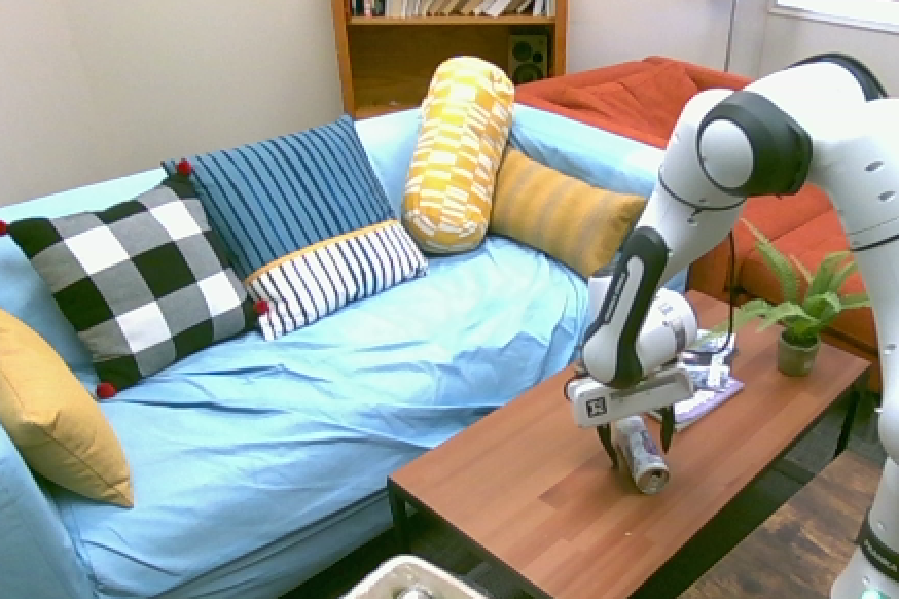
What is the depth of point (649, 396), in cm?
129.4
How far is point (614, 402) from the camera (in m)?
1.29
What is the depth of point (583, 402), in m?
1.27
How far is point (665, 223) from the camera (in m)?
0.98
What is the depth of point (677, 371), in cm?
127.5
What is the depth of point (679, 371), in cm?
127.5
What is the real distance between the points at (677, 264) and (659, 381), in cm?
33.5
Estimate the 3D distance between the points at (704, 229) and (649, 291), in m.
0.10
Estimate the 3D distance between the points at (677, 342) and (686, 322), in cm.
3.2
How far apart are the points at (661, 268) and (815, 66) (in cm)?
27.8
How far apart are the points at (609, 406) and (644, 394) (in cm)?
5.9
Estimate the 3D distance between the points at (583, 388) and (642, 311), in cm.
26.8
